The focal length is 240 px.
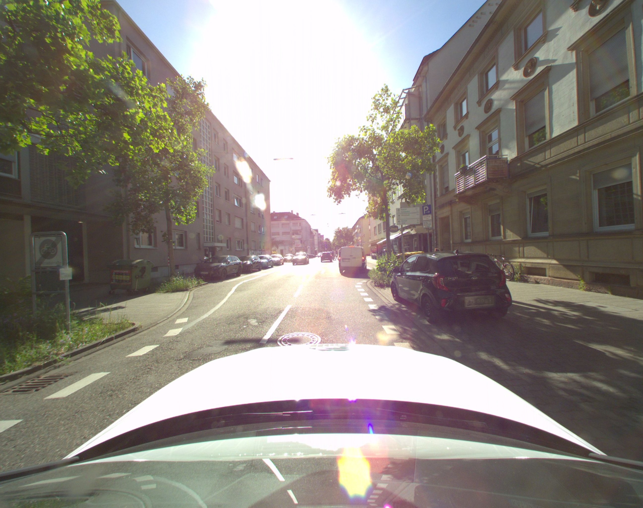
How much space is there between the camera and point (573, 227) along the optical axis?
7.43 m

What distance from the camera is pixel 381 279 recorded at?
11.1 meters

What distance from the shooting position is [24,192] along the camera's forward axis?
35.7 feet

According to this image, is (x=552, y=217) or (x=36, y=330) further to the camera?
(x=552, y=217)

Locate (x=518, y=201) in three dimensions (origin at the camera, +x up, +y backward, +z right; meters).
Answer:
(2.01, -9.55, 7.62)

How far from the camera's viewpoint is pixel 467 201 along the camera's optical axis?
12.2 meters

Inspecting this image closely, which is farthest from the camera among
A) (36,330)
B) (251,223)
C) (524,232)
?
(251,223)

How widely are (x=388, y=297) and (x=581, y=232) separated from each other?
5.99 metres

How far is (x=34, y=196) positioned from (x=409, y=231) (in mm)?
24609

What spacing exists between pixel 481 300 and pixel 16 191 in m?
18.1

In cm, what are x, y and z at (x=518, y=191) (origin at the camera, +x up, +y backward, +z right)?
(240, -954, 762)

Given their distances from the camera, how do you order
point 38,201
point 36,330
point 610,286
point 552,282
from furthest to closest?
point 38,201 → point 552,282 → point 610,286 → point 36,330

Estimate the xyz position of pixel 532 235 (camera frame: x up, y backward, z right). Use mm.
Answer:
(661, -9148, 7868)

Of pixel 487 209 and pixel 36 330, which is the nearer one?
pixel 36 330

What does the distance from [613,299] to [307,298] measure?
26.1 ft

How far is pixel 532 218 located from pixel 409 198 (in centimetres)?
460

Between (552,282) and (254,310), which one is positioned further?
(552,282)

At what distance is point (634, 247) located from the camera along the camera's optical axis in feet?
19.5

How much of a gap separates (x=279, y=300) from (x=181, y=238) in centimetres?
1557

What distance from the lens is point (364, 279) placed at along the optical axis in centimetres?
1357

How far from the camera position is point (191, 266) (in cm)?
2007

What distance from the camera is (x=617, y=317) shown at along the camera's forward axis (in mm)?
4583

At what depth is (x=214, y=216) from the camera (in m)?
24.3
